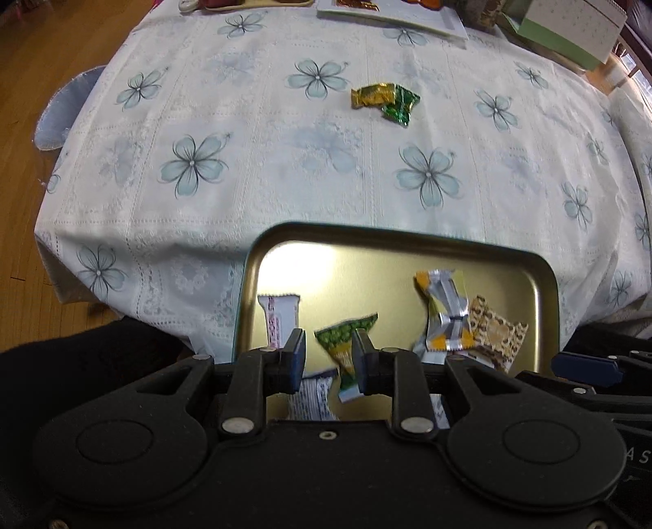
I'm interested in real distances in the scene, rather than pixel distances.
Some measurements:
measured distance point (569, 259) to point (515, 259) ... 120mm
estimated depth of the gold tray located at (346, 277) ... 272mm
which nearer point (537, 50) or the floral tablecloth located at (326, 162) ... the floral tablecloth located at (326, 162)
